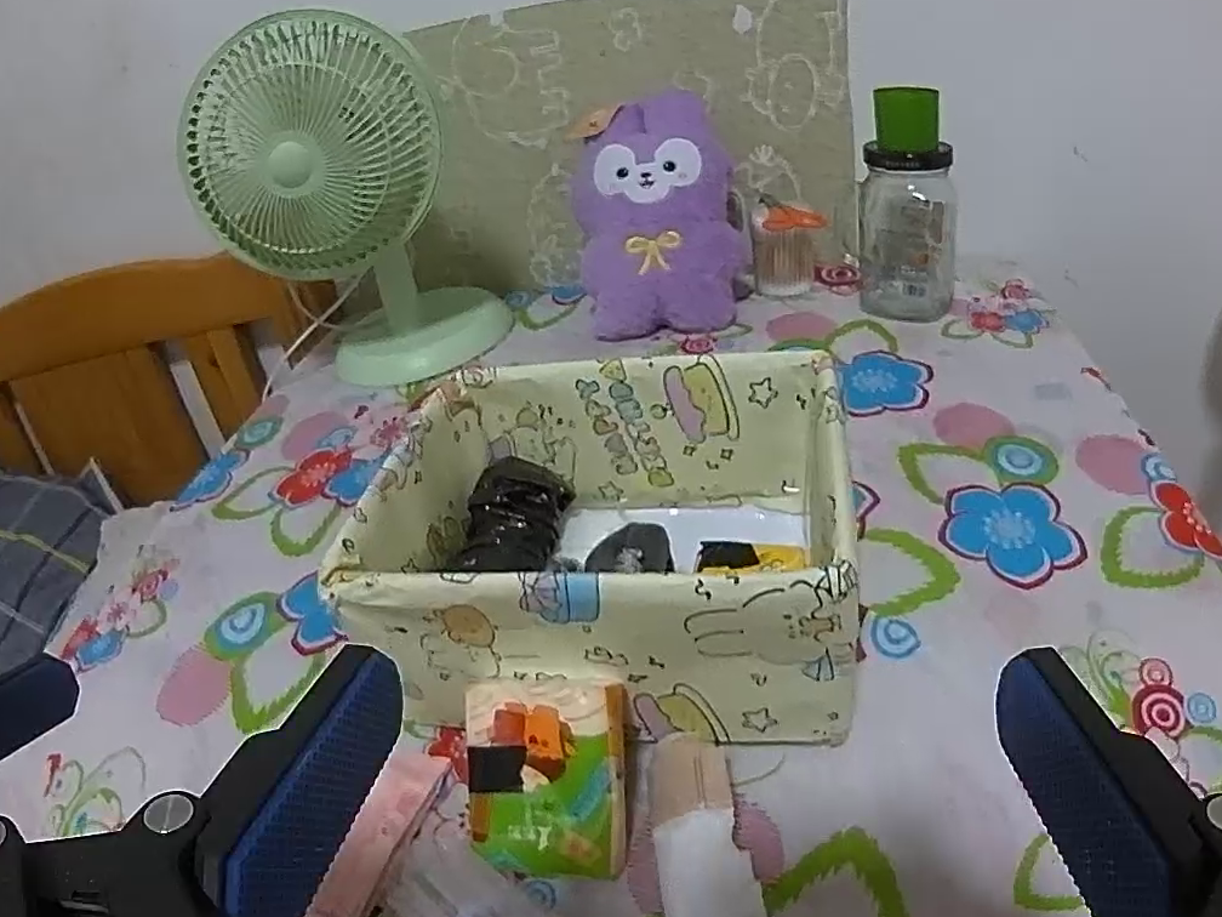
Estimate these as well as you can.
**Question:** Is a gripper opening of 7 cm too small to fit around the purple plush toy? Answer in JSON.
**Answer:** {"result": true}

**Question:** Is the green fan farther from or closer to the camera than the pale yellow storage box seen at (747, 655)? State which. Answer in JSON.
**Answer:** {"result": "farther"}

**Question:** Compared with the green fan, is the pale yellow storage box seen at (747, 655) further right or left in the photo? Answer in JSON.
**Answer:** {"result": "right"}

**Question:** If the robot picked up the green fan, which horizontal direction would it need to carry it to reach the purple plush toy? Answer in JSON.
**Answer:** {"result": "right"}

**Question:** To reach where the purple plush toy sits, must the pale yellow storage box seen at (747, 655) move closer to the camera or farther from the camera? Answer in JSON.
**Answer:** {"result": "farther"}

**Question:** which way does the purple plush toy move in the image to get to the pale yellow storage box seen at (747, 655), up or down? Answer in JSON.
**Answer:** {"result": "down"}

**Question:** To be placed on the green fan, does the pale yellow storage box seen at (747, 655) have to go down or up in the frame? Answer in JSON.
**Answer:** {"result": "up"}

